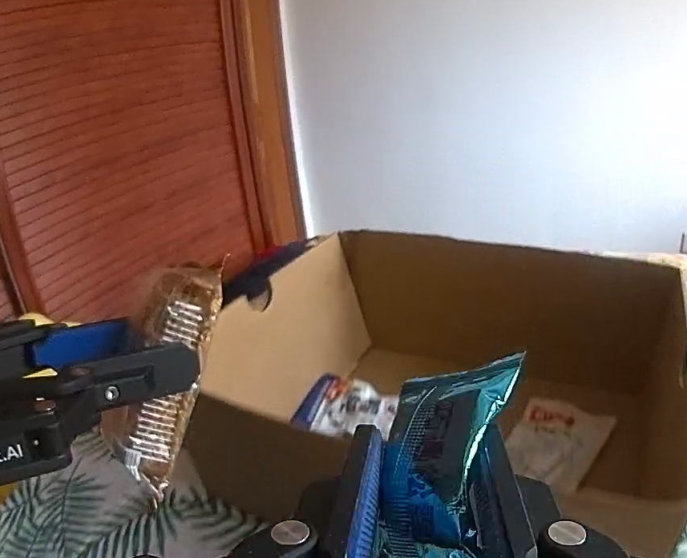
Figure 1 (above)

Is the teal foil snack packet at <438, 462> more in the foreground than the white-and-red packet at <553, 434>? yes
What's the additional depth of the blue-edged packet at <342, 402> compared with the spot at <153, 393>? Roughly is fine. about 23 cm
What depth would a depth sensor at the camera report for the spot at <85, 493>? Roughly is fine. about 36 cm
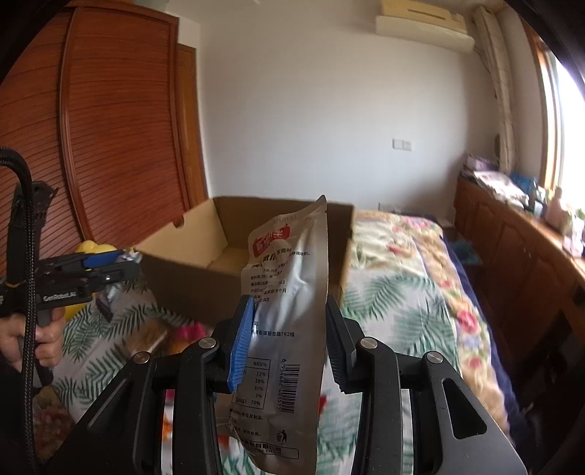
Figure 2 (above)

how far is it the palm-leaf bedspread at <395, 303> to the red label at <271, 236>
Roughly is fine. about 29 cm
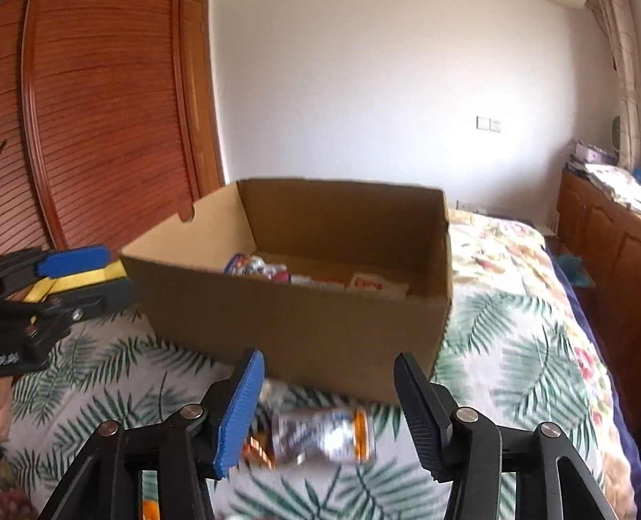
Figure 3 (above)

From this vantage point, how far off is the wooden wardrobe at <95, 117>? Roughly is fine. about 68 cm
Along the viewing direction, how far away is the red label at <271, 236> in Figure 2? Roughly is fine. about 15 cm
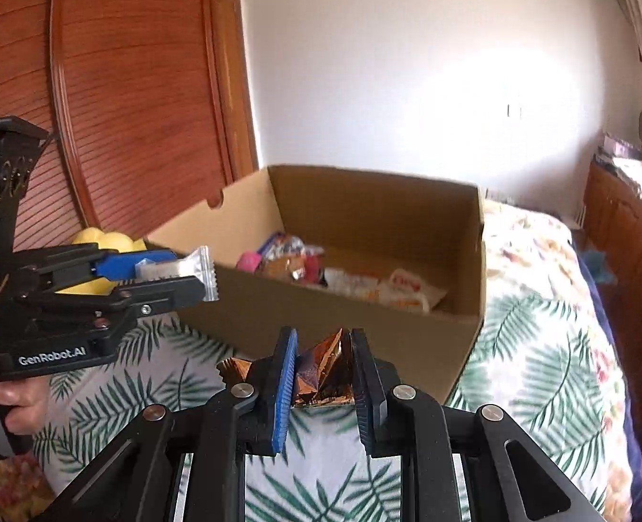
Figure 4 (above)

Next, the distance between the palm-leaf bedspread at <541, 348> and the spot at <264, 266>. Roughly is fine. about 35 cm
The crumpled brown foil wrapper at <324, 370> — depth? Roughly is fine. about 11 cm
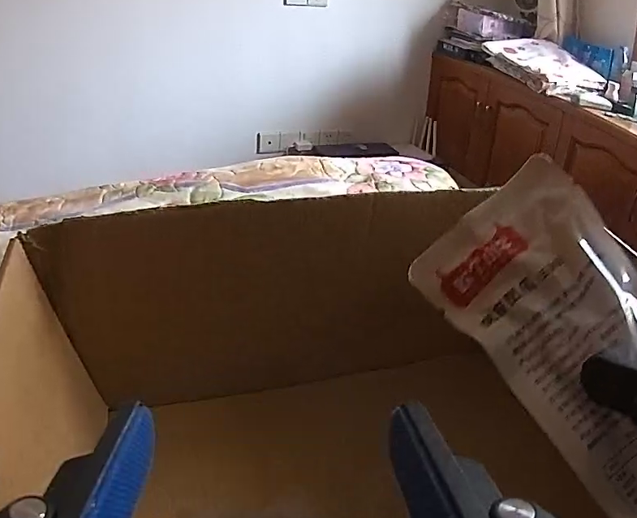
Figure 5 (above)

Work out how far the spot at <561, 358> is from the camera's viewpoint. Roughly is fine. about 15 cm
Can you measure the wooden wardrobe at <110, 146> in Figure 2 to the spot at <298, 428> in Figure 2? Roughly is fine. about 112 cm
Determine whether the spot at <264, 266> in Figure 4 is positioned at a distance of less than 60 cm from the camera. yes
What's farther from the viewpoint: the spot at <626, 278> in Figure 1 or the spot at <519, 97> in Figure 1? the spot at <519, 97> in Figure 1
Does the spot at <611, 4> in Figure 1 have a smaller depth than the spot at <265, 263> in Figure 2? no
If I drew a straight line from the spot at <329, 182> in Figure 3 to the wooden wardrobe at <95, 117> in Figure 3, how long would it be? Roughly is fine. about 88 cm
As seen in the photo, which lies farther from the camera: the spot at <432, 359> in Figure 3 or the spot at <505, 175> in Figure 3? the spot at <505, 175> in Figure 3
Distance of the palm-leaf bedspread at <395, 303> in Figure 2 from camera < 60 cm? yes
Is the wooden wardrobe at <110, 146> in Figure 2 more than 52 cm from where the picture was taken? yes
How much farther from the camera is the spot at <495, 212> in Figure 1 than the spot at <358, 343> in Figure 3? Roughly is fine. 184 cm
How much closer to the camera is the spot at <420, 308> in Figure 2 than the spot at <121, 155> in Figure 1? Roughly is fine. 64 cm
